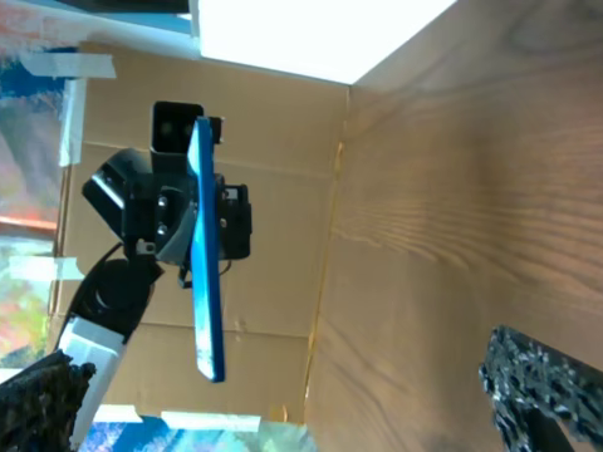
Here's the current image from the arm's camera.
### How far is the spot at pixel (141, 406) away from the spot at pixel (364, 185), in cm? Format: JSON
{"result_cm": 71.2}

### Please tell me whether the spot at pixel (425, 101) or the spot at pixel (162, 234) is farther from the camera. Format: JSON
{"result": "spot at pixel (425, 101)"}

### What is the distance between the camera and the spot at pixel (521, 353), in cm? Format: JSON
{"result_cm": 8.6}

